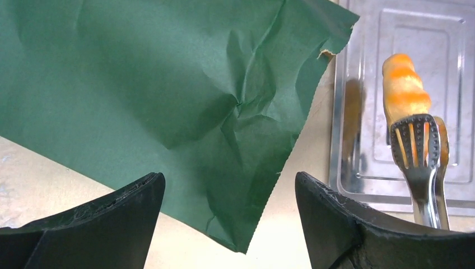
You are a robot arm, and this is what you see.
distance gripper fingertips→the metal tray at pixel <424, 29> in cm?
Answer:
38.5
